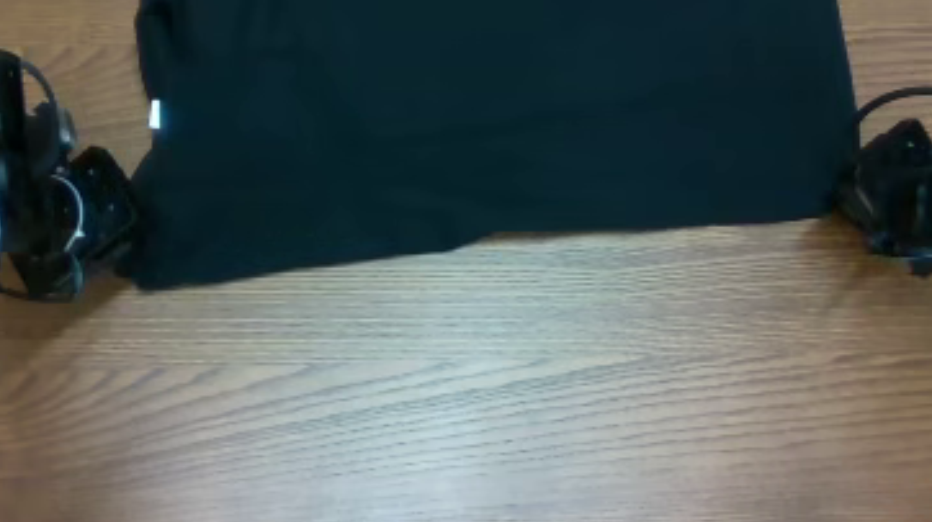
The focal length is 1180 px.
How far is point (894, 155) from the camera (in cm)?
85.0
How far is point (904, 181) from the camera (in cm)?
83.5
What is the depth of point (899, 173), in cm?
84.7
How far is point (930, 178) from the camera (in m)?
0.81
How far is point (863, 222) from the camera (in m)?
0.86
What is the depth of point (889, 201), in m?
0.84
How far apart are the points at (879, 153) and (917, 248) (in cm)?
7.7
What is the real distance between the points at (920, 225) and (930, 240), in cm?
1.6
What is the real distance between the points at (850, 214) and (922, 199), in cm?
6.6
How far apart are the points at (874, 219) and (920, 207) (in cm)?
4.4
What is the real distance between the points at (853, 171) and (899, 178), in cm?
3.2
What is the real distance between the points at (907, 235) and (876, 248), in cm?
3.6
